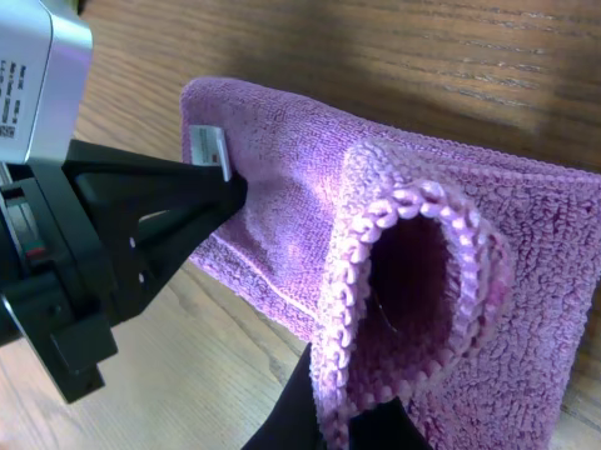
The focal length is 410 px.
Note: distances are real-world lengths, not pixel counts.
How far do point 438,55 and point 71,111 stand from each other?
124mm

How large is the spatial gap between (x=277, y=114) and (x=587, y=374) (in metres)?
0.147

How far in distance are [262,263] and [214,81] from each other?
0.089 meters

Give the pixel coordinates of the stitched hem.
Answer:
[408, 294]

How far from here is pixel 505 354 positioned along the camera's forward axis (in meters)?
0.115

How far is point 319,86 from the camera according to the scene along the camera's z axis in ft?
0.586

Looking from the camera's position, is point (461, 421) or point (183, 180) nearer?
point (461, 421)

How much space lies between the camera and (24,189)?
0.476 feet

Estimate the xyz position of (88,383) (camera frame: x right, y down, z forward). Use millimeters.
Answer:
(-76, 57, 152)

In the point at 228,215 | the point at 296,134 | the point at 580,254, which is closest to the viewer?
the point at 580,254

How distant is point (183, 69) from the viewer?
23.8 cm

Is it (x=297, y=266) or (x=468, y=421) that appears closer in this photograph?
(x=468, y=421)

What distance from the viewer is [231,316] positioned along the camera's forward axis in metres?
0.229

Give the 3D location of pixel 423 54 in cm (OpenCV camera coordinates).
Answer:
(4.6, -6.4, 14.7)

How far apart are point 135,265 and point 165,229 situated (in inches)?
1.00

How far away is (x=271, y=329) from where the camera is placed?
210mm

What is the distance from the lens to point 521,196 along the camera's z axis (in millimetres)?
108

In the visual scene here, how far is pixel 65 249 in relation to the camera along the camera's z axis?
5.30 inches
